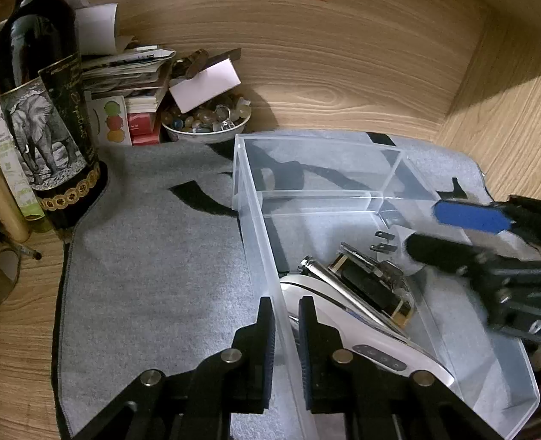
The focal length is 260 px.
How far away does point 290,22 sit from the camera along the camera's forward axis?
27.0 centimetres

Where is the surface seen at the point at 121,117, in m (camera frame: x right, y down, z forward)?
(-0.143, -0.099, 0.209)

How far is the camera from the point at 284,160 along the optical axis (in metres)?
0.21

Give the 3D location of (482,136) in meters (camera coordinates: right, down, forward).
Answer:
(0.381, -0.163, 0.345)

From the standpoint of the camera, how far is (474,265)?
10.4cm

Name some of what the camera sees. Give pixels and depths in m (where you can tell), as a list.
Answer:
- clear plastic box [246, 185]
- white plug adapter [400, 241]
- gold tube [2, 202]
- dark wine bottle [45, 104]
- grey mat [152, 271]: 0.185 m
- silver pen-like rod [344, 292]

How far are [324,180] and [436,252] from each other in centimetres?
12.7

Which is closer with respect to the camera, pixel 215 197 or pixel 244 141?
pixel 244 141

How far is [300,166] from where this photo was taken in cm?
21.8

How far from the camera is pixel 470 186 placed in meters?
0.35

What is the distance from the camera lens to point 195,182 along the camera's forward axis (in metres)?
0.25

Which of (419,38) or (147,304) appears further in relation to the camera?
(419,38)

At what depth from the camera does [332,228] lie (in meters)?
0.24

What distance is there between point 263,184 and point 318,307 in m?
0.12

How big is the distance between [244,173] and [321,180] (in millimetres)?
90

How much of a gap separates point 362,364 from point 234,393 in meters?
0.04

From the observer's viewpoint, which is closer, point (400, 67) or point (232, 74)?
point (232, 74)

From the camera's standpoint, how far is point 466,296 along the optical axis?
0.21m
